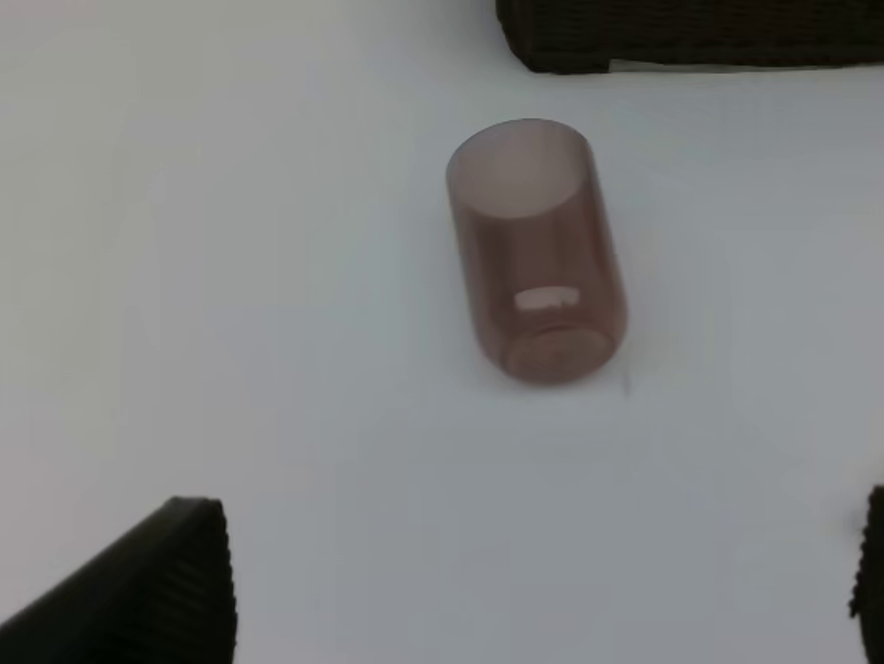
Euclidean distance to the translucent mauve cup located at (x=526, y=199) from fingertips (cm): 29.4
